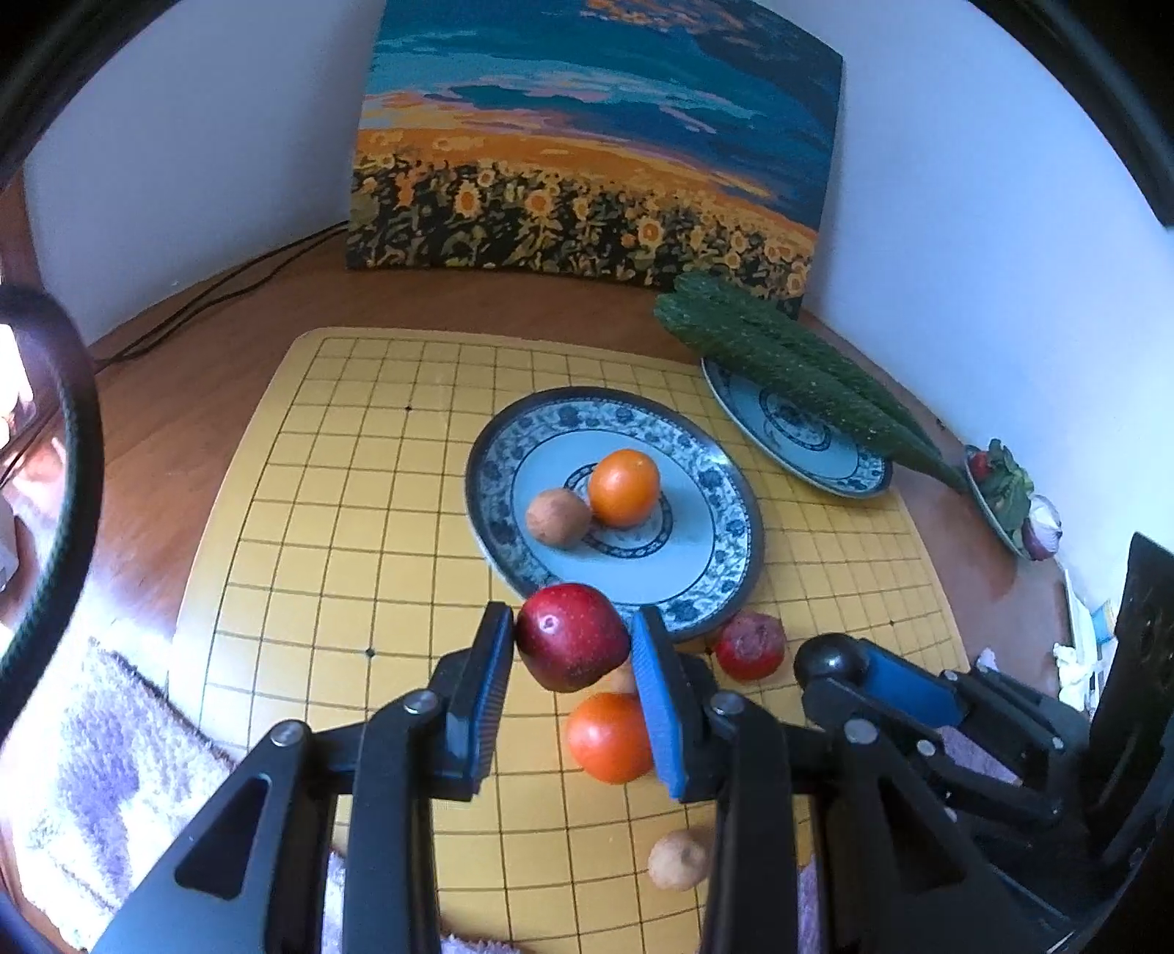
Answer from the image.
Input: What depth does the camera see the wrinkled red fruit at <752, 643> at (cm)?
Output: about 16.3 cm
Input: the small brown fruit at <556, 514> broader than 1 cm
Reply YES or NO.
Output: YES
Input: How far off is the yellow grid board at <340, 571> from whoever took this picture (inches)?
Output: about 6.6 in
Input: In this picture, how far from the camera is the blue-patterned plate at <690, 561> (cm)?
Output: about 20.7 cm
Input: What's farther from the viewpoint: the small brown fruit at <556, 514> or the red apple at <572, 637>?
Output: the small brown fruit
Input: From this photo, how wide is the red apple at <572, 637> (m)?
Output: about 0.028 m
